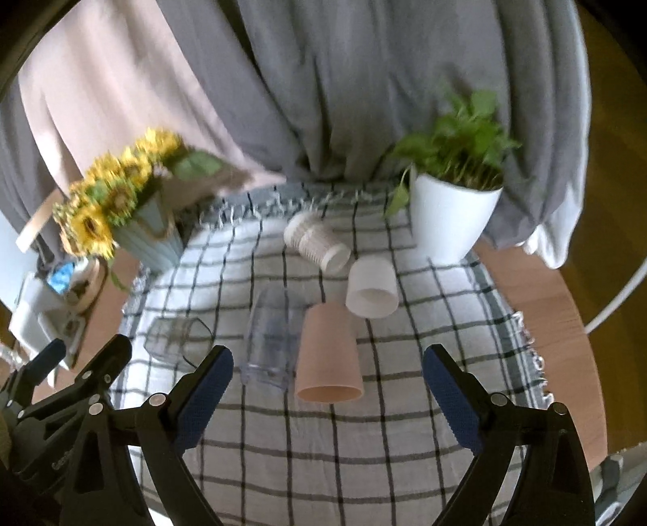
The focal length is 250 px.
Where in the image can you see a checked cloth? (323, 452)
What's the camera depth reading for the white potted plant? 298 mm
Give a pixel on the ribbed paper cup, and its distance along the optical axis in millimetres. (314, 241), 367 mm
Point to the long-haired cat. I don't see a long-haired cat.
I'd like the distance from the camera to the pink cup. 242 mm
